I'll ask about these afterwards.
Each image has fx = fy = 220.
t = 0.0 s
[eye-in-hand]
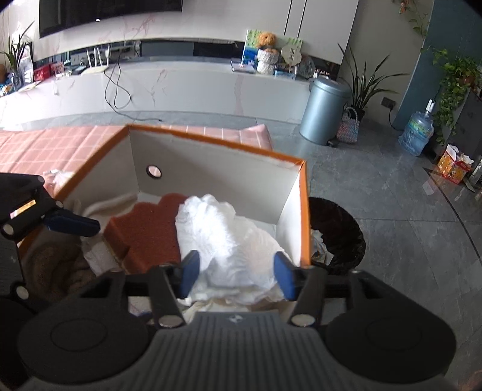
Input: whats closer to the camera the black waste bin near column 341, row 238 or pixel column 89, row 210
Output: pixel column 89, row 210
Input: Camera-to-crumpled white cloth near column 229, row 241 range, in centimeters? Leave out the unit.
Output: 14.4
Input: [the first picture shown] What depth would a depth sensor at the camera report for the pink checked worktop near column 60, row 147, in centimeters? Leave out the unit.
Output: 36.8
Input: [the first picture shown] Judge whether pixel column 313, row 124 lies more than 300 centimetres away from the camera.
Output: No.
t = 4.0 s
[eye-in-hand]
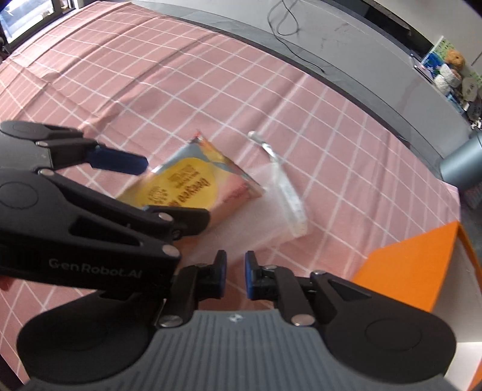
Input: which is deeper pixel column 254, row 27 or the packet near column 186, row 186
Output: pixel column 254, row 27
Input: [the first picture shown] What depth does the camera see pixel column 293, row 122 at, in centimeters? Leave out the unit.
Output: 146.2
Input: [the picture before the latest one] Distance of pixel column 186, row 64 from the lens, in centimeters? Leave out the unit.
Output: 123.7
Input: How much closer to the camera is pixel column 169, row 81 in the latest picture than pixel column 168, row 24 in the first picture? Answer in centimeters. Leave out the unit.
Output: 84.4
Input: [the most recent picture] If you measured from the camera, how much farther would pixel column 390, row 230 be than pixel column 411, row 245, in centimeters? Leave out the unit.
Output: 8.1
